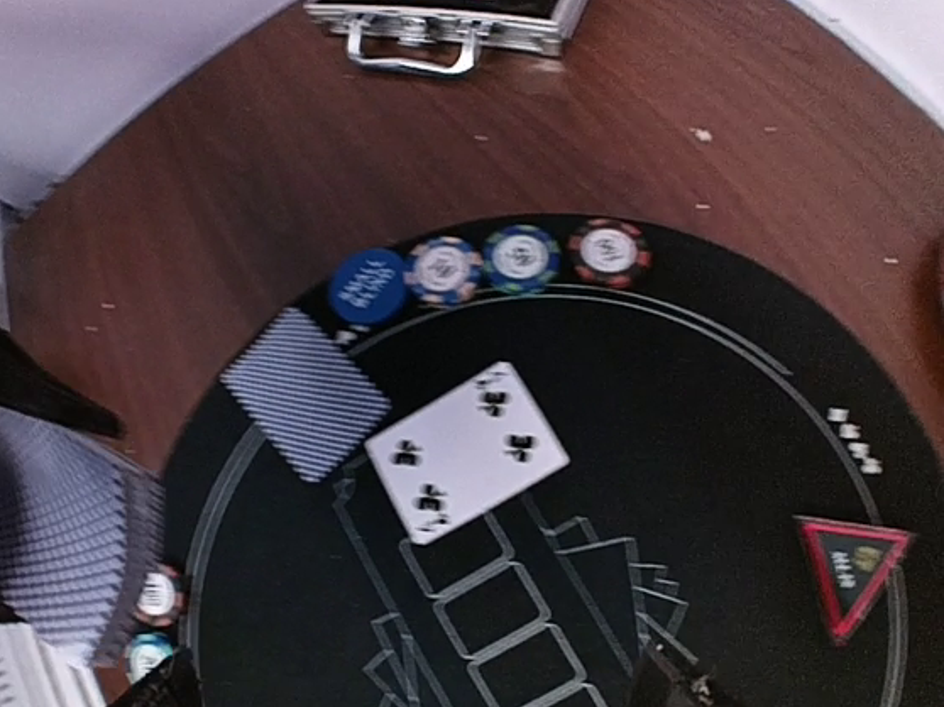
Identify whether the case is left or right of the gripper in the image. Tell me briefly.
I'd say right.
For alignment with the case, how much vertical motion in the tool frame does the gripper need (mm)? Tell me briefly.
Go 181 mm up.
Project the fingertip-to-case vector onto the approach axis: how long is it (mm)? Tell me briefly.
About 330 mm along the axis.
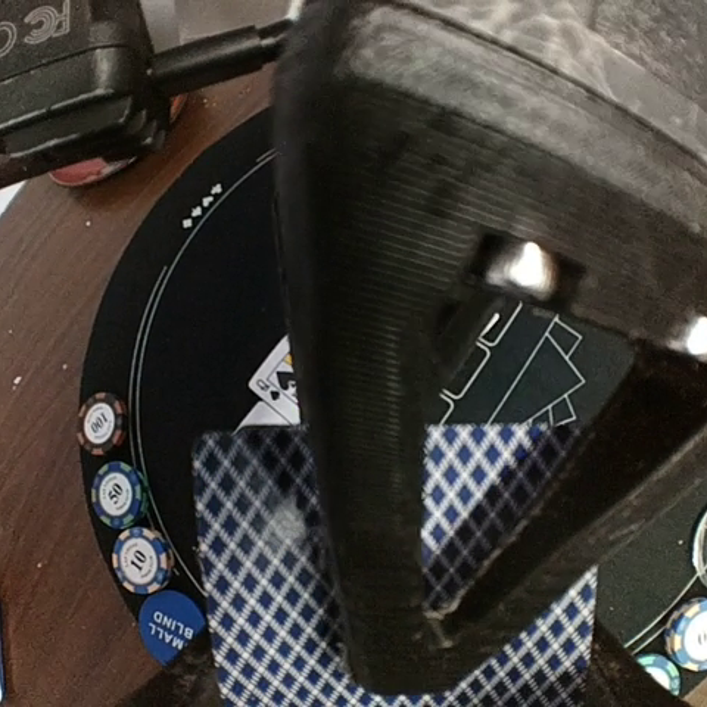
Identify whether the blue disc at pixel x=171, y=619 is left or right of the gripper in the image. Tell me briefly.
I'd say left.
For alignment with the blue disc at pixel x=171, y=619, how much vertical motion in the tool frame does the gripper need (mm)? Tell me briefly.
Go 145 mm down.
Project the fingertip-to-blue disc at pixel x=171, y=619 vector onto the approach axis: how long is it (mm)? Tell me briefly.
About 96 mm along the axis.
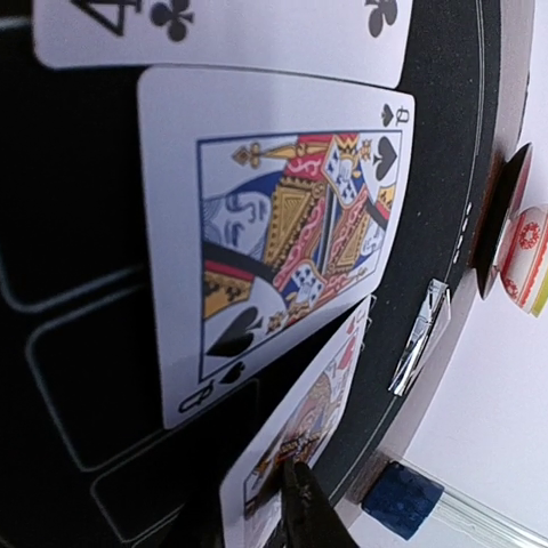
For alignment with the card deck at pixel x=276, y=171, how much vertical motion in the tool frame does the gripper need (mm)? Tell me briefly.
Go 77 mm up.
